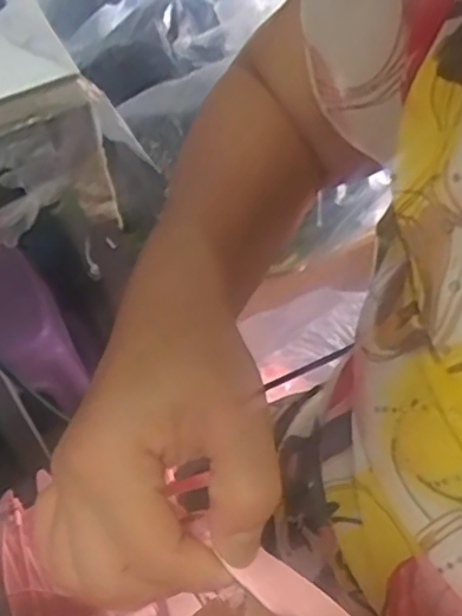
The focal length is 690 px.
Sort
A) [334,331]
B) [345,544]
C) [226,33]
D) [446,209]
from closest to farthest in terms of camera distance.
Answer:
[446,209] < [345,544] < [334,331] < [226,33]

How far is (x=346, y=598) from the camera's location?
322 mm

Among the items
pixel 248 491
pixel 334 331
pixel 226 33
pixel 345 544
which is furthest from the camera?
pixel 226 33

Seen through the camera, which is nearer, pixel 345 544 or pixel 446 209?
pixel 446 209

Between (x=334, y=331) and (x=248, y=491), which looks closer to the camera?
(x=248, y=491)

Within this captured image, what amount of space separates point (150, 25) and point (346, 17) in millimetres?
789

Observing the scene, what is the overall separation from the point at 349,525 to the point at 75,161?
51.5 cm

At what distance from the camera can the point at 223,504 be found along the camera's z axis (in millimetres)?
206

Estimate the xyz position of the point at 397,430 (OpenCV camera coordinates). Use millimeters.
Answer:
(69, 52, 282)

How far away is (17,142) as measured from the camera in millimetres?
684

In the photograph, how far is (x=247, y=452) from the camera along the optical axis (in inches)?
8.29

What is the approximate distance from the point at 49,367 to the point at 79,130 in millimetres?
416

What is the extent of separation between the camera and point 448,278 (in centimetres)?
24.9

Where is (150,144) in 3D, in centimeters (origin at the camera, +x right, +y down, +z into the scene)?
(-10.4, -20.1, 94.3)

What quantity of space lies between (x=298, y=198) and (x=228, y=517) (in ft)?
0.69

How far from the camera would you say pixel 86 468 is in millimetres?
203

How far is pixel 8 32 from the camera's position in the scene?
738 mm

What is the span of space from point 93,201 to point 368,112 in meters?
0.50

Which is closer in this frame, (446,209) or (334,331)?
(446,209)

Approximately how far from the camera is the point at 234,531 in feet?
0.68

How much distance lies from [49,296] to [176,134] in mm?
286

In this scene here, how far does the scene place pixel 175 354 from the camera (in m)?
0.22

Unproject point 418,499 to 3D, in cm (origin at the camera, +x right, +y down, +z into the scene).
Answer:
(7.8, 8.0, 27.8)
